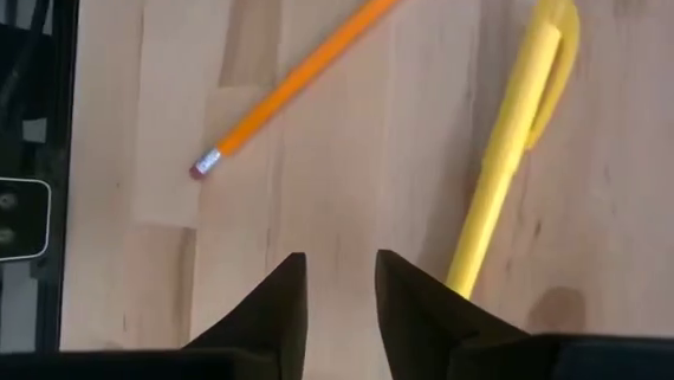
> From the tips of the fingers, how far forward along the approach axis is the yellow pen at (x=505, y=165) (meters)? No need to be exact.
0.03 m.
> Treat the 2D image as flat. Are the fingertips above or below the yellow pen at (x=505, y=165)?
Below.
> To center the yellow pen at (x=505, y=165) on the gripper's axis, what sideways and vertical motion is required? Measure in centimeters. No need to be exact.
6 cm right and 2 cm up.
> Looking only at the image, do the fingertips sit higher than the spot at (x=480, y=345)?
Yes.
